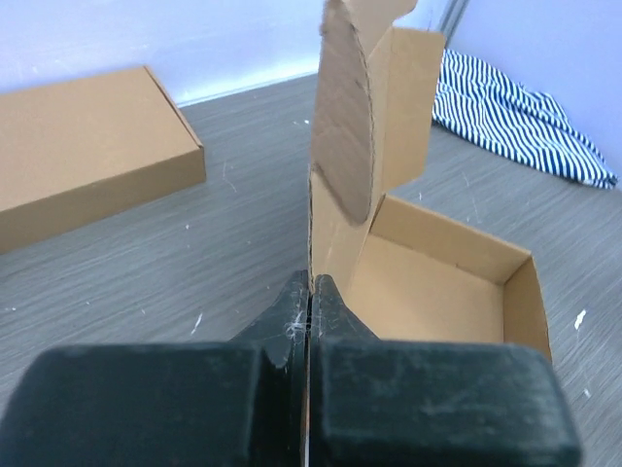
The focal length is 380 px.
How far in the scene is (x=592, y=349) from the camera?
0.436m

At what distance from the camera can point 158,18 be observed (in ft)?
1.606

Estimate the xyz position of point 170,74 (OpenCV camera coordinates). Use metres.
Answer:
(-0.206, -0.235, 0.552)

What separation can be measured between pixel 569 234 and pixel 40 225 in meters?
0.668

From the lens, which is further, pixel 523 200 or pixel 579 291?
pixel 523 200

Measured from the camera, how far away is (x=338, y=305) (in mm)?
109

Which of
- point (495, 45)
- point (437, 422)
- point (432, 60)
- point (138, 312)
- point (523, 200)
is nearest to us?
point (437, 422)

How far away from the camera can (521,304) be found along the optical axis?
0.407 m

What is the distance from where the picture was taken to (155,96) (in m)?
0.482

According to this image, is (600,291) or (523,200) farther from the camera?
(523,200)

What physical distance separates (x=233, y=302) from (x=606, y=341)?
0.439m

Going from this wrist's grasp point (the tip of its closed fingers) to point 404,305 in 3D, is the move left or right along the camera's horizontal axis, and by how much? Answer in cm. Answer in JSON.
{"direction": "right", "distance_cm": 10.6}

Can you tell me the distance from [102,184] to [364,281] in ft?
1.000

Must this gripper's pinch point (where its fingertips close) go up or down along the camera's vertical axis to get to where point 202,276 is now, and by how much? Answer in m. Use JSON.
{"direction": "down", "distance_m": 0.028}

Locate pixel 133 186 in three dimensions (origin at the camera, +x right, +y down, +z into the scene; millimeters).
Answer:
(-202, -56, 431)

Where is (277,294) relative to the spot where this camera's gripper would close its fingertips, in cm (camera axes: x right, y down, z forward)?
(-3.5, 4.7, 26.7)

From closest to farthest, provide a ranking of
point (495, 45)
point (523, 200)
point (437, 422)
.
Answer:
point (437, 422)
point (523, 200)
point (495, 45)

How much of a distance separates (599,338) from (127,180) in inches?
22.63

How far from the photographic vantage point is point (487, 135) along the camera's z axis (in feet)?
2.049

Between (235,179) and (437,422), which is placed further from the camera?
(235,179)

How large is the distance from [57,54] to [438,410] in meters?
0.580

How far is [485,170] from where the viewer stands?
59.0 cm

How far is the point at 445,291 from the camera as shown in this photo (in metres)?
0.444

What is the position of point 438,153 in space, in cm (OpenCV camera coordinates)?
(20.1, -12.9, 59.8)

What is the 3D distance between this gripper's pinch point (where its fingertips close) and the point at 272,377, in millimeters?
106

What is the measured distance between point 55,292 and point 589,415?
0.562 m

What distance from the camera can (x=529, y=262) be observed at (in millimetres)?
414
